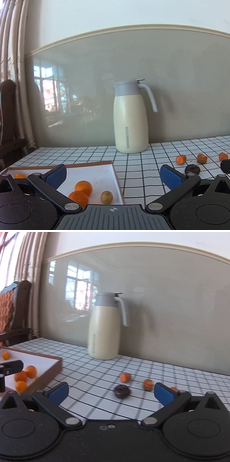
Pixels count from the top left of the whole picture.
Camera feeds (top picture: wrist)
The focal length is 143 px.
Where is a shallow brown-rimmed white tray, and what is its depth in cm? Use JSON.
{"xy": [95, 174], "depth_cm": 37.7}
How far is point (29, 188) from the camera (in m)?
0.080
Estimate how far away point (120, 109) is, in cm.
51.3
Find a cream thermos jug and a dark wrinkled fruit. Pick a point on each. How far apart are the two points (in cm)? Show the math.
Cream thermos jug: at (131, 118), depth ≈ 50.4 cm
Dark wrinkled fruit: at (192, 169), depth ≈ 31.6 cm
Difference across the image ≈ 20.1 cm
Depth difference = 50.4 − 31.6 = 18.8 cm
Straight-line distance = √(difference across the image² + depth difference²) = √(20.1² + 18.8²) = 27.5 cm
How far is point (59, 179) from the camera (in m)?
0.118
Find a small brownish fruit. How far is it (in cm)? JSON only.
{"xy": [106, 197], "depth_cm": 26.0}
